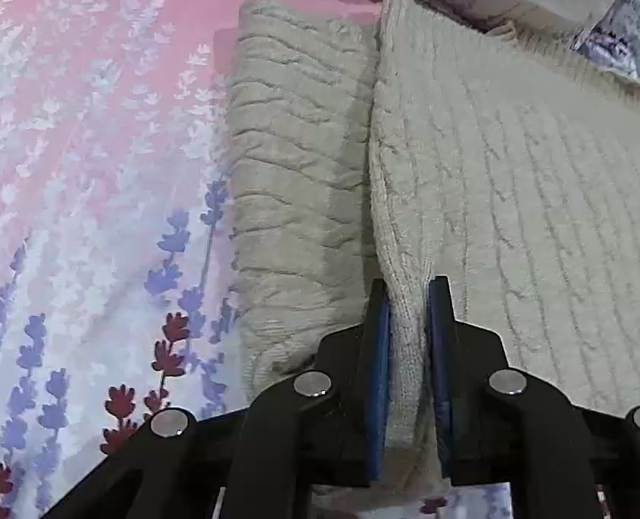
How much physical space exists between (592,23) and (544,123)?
0.150 m

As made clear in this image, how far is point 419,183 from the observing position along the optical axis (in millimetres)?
142

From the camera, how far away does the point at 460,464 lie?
68mm

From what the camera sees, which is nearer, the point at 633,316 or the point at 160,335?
the point at 160,335

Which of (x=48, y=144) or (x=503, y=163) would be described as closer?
(x=48, y=144)

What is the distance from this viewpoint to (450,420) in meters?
0.075

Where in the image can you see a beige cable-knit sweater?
(565,214)

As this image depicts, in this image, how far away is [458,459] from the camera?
0.222 feet

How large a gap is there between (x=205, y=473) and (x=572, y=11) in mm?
311

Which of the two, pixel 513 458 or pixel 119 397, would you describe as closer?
pixel 513 458

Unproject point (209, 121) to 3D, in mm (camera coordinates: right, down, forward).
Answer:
(-43, -50, 166)

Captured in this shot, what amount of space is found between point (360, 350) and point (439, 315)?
0.022 metres

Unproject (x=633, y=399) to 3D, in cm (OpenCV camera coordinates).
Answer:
(10.5, 5.5, 13.1)

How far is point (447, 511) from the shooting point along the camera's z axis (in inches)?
4.88

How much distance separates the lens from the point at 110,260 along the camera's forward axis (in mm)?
131

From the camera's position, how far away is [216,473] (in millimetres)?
74

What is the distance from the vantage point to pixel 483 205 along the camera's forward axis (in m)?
0.149
